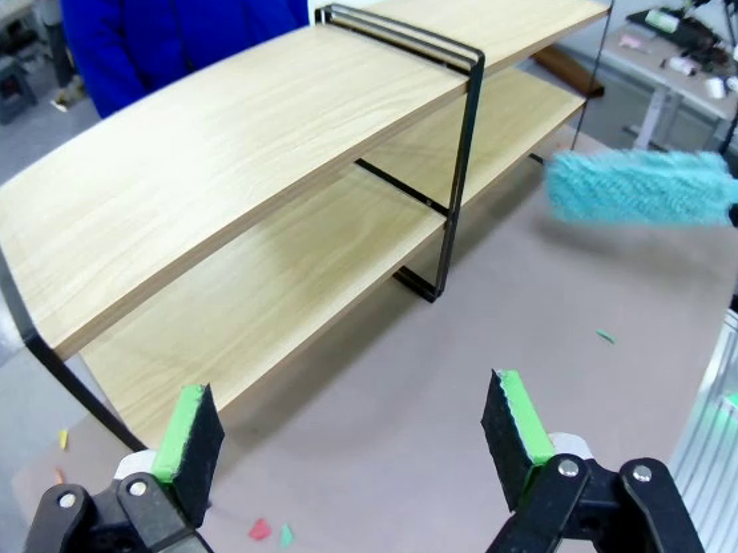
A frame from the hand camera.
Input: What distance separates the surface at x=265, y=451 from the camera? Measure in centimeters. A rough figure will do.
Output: 53 centimeters
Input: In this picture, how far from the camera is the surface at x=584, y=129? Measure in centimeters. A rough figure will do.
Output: 253 centimeters
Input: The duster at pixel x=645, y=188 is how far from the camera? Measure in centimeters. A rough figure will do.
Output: 60 centimeters
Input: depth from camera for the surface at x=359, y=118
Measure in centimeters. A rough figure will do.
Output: 36 centimeters
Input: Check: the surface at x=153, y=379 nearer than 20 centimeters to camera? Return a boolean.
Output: False
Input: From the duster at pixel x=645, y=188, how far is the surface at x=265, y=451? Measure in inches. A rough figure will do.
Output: 24 inches
